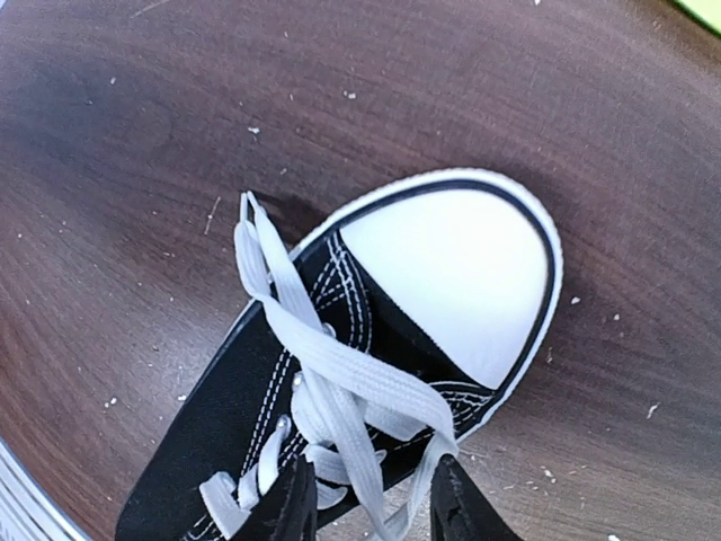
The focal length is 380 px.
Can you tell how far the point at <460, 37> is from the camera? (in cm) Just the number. 15.4
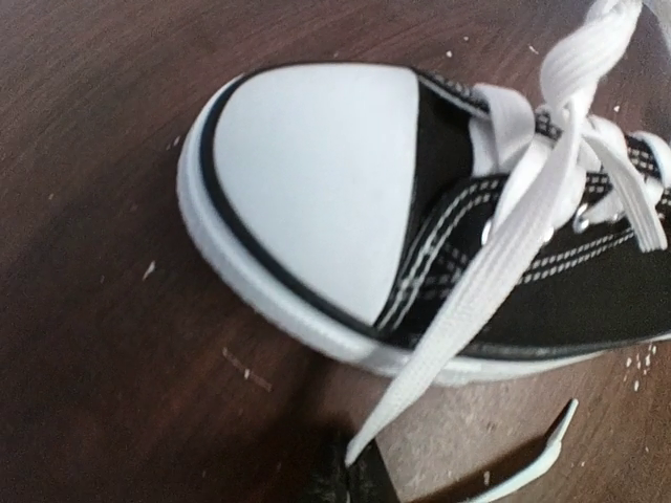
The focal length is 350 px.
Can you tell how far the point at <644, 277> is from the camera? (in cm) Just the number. 9.0
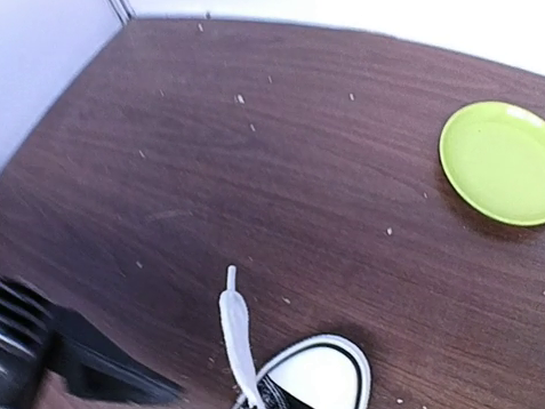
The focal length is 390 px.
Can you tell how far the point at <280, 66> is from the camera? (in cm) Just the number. 49.6
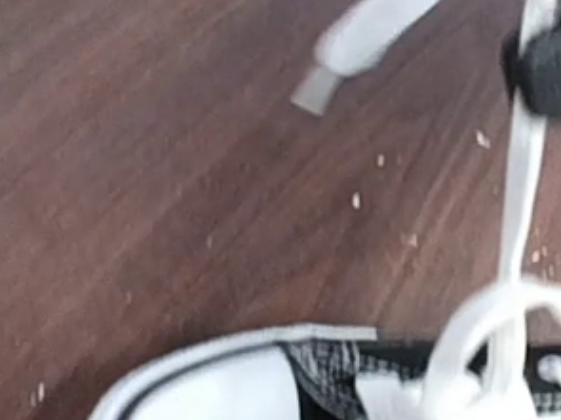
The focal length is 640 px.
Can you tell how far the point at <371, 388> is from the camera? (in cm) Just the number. 15.8
